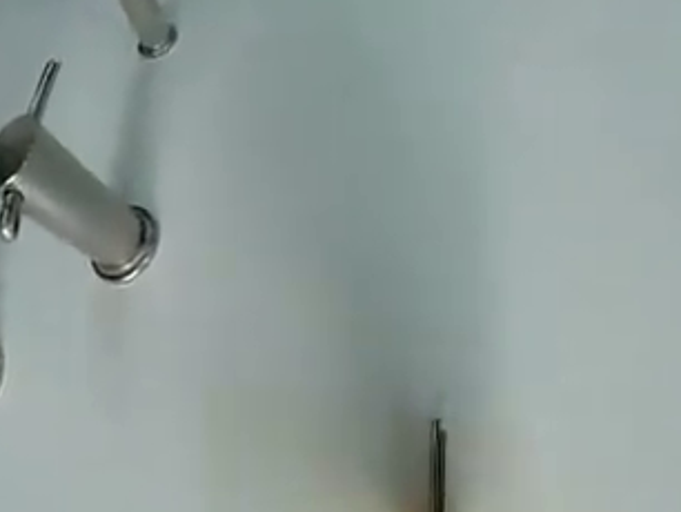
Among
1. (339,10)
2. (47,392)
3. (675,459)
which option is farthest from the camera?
(339,10)

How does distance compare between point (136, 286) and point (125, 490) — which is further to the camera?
point (136, 286)

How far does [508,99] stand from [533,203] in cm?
4.5

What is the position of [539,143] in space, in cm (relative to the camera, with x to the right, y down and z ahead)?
(7.0, -4.3, 15.7)

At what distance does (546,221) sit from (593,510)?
0.10 m

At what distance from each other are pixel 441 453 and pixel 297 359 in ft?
0.17

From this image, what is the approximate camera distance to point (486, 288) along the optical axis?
0.459 ft

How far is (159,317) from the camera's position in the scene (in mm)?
146

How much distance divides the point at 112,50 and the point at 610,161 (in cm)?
22.5

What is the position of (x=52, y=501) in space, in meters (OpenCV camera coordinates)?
(-0.106, 0.080, 0.127)

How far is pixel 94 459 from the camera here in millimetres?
132

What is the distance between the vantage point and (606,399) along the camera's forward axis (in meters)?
0.12

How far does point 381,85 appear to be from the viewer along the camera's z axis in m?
0.17

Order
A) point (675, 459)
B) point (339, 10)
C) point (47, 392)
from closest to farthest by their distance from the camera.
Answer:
point (675, 459), point (47, 392), point (339, 10)

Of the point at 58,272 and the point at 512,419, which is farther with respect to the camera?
the point at 58,272

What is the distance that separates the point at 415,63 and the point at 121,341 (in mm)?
146

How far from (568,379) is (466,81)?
115 mm

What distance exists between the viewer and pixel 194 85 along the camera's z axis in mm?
179

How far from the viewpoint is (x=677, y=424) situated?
118mm

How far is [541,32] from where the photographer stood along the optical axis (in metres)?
0.18

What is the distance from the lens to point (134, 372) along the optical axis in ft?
0.46

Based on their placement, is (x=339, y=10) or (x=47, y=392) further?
(x=339, y=10)

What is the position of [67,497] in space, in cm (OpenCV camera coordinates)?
(-9.8, 7.7, 12.8)
